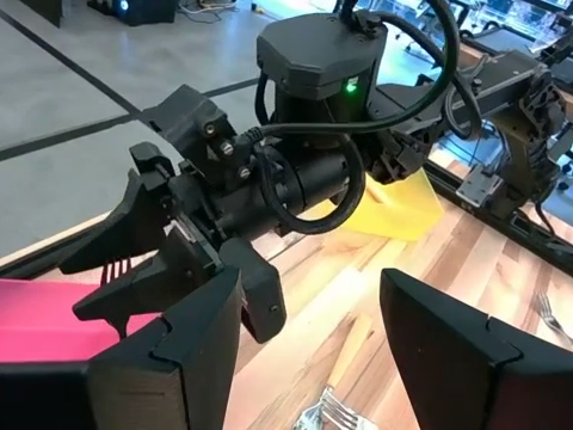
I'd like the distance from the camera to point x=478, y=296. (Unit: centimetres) 58.6 centimetres
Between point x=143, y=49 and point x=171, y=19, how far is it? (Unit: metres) 0.684 metres
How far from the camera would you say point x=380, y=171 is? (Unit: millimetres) 305 millimetres
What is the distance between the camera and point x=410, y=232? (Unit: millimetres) 622 millimetres
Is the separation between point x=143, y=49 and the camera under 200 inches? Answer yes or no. yes
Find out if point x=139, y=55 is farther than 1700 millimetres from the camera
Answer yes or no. yes
